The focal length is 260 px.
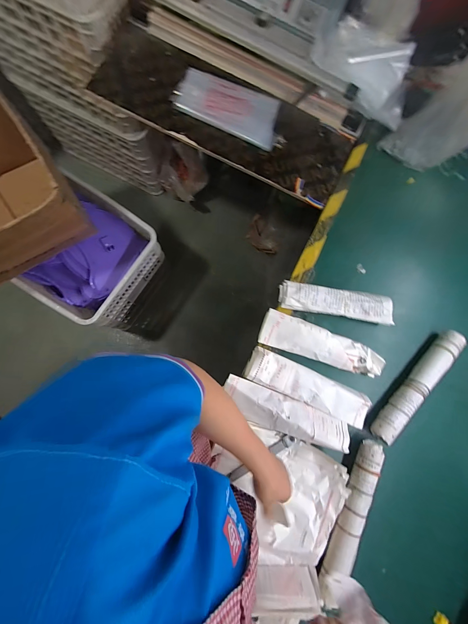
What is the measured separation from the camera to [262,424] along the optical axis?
0.580 meters

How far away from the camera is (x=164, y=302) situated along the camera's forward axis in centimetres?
127.3

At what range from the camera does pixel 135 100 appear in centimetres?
67.1

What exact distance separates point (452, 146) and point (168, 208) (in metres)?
1.165

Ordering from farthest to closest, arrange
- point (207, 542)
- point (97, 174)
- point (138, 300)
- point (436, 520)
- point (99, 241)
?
point (97, 174), point (138, 300), point (99, 241), point (436, 520), point (207, 542)

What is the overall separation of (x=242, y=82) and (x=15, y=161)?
80.8 cm

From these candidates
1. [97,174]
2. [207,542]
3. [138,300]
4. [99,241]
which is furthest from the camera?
[97,174]

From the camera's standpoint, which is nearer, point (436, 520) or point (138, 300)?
point (436, 520)

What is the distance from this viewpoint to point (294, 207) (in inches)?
47.99

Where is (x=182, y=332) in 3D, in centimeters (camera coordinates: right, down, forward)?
(-24.7, 9.7, 125.4)

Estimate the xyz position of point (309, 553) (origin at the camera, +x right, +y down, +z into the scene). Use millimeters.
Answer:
(152, 487, 534)

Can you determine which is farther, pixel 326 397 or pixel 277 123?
pixel 277 123

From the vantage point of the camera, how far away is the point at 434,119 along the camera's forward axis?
64.1cm

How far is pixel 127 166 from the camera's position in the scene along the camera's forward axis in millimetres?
1233

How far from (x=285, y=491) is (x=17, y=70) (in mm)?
1566

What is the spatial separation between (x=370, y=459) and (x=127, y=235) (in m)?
1.070

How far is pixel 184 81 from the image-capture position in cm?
68.5

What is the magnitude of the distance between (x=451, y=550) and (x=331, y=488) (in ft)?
1.196

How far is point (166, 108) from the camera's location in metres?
0.682

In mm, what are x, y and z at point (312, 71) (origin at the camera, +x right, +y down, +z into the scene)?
(208, -634, 696)

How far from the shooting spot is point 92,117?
3.358 feet

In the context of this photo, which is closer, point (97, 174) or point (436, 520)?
point (436, 520)

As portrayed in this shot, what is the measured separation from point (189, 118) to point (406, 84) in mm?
568
